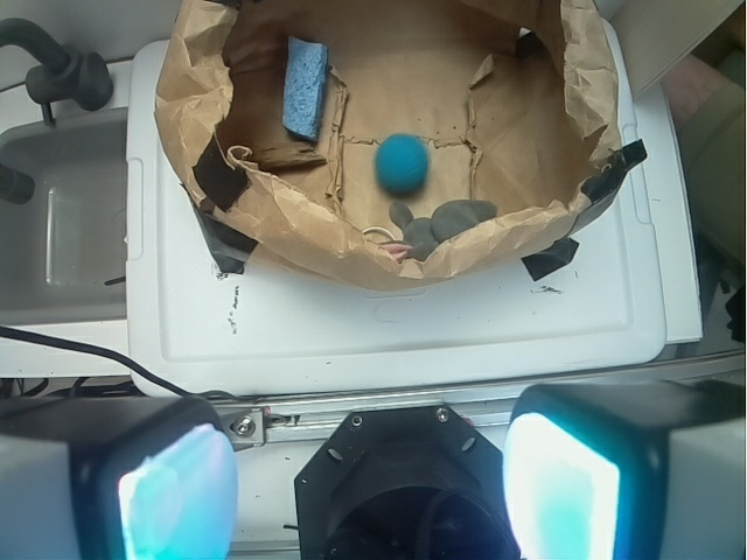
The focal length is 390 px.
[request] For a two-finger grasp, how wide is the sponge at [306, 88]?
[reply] Around 3.0 centimeters across.
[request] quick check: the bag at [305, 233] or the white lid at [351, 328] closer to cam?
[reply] The bag, it seems.
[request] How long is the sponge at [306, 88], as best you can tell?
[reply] Somewhere around 6.7 centimeters.
